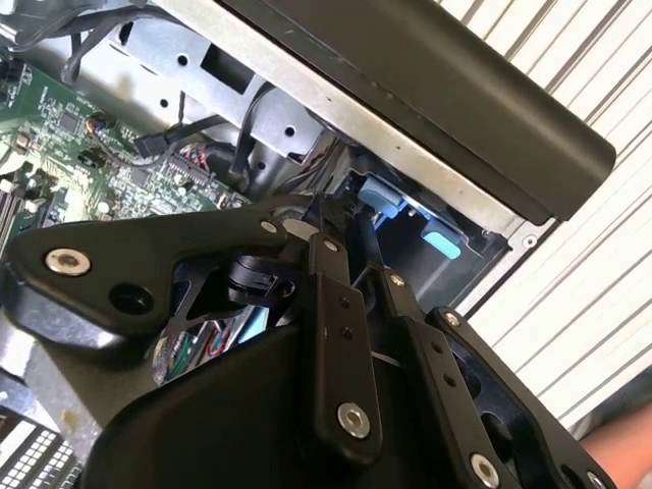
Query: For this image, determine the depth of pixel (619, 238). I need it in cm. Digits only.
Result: 32.2
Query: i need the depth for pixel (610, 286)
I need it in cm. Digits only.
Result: 34.0
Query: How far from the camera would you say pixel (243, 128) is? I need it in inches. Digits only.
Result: 7.8
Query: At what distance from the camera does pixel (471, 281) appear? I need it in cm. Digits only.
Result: 16.7
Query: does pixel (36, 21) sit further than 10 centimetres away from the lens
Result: Yes
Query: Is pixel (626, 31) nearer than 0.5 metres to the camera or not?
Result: Yes
